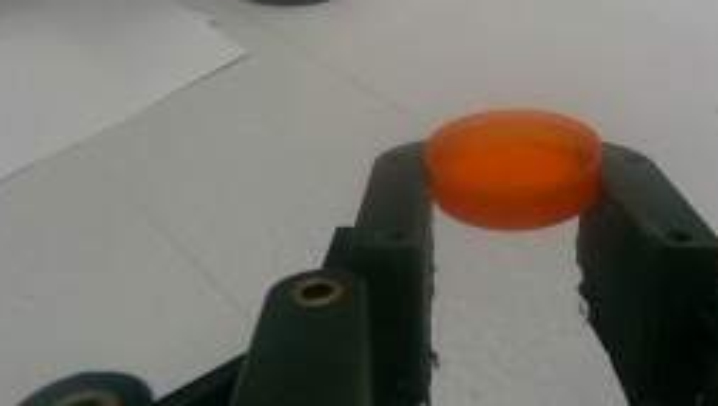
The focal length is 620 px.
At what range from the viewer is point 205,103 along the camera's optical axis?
0.241 metres

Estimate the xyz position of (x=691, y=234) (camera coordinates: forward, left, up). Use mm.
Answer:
(68, -39, -4)

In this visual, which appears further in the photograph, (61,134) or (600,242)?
(61,134)

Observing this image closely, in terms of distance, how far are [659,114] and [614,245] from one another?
6.52 inches

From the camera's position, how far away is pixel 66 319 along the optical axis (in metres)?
0.181

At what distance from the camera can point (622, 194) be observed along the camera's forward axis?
79 millimetres

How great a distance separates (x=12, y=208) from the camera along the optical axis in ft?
0.690

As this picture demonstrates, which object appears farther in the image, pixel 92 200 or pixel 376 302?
pixel 92 200

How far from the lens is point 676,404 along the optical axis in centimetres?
7.3

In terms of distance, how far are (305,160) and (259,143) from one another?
0.75 inches

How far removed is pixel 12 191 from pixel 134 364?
8.3 cm

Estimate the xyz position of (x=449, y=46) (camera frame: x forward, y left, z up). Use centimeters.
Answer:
(25.8, -3.9, 6.7)

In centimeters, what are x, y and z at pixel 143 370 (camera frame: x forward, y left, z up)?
(16.8, 5.3, -4.2)

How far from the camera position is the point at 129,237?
0.199 meters

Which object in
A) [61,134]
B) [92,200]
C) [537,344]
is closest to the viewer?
[537,344]

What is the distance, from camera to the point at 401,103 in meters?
0.234

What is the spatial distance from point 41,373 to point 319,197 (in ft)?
0.282

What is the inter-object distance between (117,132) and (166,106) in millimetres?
19

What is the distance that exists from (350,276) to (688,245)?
0.129 ft

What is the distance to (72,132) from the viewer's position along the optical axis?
23.4cm

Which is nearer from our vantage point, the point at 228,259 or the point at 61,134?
the point at 228,259

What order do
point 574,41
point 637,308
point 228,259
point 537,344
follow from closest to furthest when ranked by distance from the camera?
point 637,308, point 537,344, point 228,259, point 574,41

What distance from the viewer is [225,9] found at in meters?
0.286
